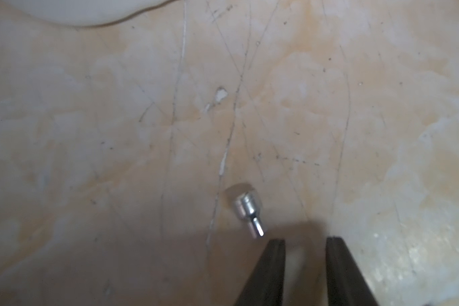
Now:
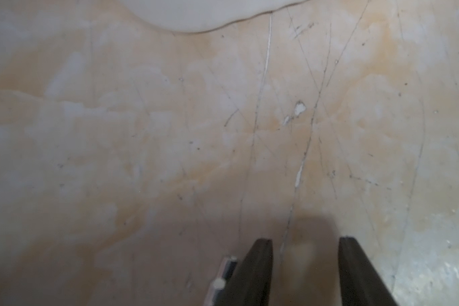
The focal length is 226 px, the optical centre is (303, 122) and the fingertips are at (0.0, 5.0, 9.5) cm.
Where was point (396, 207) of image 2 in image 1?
[325, 182]
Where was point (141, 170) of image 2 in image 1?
[47, 179]
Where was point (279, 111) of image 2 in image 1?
[199, 100]
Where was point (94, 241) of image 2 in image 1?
out of view
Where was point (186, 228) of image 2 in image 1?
[102, 233]
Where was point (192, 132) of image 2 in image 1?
[103, 132]
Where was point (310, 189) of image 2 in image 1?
[235, 175]
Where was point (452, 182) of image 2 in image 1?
[378, 150]
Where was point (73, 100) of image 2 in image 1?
out of view
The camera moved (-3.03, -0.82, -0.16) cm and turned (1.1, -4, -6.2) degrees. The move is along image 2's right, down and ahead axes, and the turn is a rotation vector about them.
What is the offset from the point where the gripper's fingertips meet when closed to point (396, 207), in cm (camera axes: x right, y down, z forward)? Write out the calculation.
Same point in image 1: (325, 182)
Lens distortion: small
Corrected for the turn = (325, 182) rotated by (-1.1, 4, 6.2) degrees = (334, 190)
Disparity in x = 334 - 396 = -62 px
Pixels from centre = 334 - 303 = 31 px
Depth = (focal length * move right - pixels from centre * move ahead) / disparity = (226 * (-3.03) - 31 * (-0.16)) / (-62) = (-684.78 - (-4.96)) / (-62) = -679.82 / (-62) = 11.0 cm
Right of the camera ≈ 4.6 cm
Down from the camera ≈ 3.9 cm
Offset = (right, down, depth) - fingertips = (4.6, 3.9, 11.0) - (0.0, 5.0, 9.5) = (4.6, -1.1, 1.5) cm
Between the fingers? no
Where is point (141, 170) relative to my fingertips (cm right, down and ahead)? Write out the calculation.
Same point in image 1: (47, 179)
Lens distortion: small
Corrected for the turn = (47, 179) rotated by (-1.1, 4, 6.2) degrees = (75, 154)
Disparity in x = 75 - 141 = -66 px
Pixels from centre = 75 - 303 = -228 px
Depth = (focal length * move right - pixels from centre * move ahead) / disparity = (226 * (-3.03) - (-228) * (-0.16)) / (-66) = (-684.78 - 36.48) / (-66) = -721.26 / (-66) = 10.9 cm
Right of the camera = (x - centre x) * depth / focal length = (141 - 303) * 10.9 / 226 = -7.8 cm
Down from the camera = (y - centre y) * depth / focal length = (170 - 122) * 10.9 / 226 = 2.3 cm
Offset = (right, down, depth) - fingertips = (-7.8, 2.3, 10.9) - (0.0, 5.0, 9.5) = (-7.8, -2.7, 1.4) cm
Between the fingers? no
